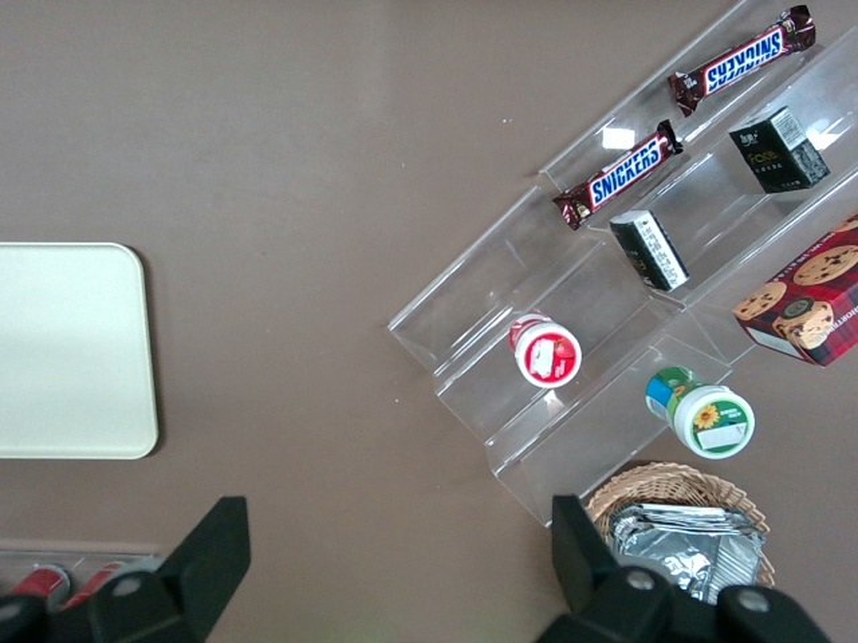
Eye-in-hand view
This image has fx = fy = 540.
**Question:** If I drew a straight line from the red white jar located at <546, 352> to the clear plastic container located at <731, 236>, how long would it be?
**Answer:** 0.318 m

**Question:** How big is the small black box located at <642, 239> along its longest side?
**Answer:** 0.075 m

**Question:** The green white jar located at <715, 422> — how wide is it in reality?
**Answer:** 0.047 m

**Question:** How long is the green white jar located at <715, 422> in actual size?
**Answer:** 0.082 m

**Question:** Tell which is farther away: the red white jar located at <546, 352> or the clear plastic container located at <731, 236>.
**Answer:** The clear plastic container

